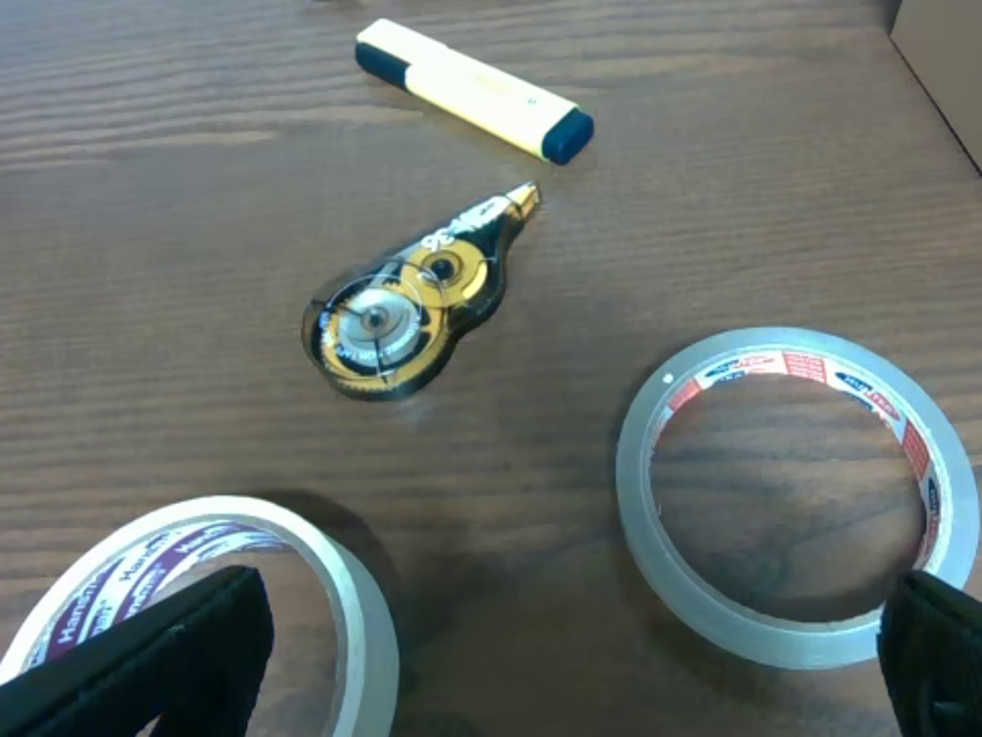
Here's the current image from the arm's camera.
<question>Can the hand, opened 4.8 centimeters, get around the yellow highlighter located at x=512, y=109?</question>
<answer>yes</answer>
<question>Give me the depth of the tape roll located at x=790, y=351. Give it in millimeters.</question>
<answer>about 200 millimeters</answer>
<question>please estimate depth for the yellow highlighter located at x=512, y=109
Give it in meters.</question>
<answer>about 0.258 meters</answer>
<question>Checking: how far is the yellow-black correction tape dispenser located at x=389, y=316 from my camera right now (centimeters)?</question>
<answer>about 21.5 centimeters</answer>
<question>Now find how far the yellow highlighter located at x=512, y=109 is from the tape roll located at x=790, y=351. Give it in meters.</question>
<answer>about 0.143 meters</answer>
